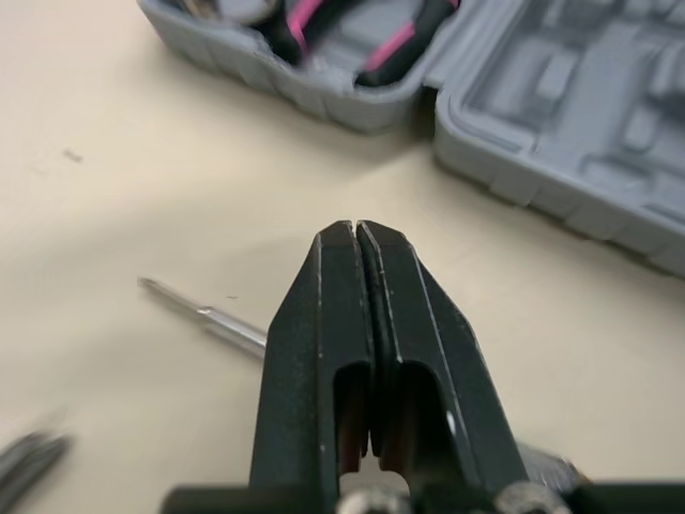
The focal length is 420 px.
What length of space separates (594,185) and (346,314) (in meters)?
0.109

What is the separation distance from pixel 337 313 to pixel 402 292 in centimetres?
1.1

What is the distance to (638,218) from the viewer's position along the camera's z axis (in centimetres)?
12.7

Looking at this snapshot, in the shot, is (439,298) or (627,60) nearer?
(439,298)

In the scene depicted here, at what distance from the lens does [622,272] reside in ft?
0.443

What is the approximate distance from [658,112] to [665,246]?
6.9 centimetres

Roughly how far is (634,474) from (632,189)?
9.1 centimetres

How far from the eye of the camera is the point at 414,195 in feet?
0.502

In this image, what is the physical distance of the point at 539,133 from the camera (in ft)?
0.507

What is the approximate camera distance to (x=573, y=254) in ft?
0.456

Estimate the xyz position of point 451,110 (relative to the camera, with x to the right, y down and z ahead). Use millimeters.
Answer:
(38, -51, 147)

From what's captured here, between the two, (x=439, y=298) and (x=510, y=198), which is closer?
(x=439, y=298)

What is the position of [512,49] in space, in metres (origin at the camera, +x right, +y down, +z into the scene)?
(0.073, -0.088, 0.178)

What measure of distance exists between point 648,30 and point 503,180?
116 mm

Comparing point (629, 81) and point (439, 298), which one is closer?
point (439, 298)

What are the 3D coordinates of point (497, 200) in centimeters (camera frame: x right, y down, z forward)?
(5.7, -2.0, 15.3)

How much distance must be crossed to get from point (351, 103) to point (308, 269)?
0.099m

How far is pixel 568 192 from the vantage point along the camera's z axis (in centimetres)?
13.4

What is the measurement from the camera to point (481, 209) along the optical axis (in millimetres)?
150

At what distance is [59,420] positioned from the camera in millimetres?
128

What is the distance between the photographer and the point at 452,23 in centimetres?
17.2
